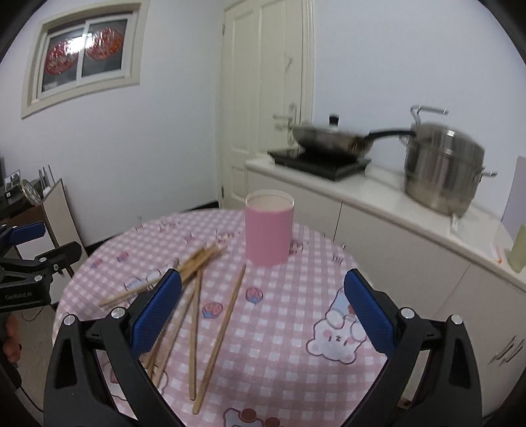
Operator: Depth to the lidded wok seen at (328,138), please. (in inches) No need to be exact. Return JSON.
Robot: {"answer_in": 23}
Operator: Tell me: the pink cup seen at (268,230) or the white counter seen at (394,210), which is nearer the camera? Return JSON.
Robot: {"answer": "pink cup"}
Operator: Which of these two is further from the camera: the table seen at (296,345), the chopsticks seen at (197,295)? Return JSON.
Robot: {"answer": "chopsticks"}
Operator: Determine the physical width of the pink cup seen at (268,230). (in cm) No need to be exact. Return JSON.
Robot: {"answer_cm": 8}
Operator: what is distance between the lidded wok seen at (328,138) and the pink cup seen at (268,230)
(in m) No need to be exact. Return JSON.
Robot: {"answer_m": 0.43}
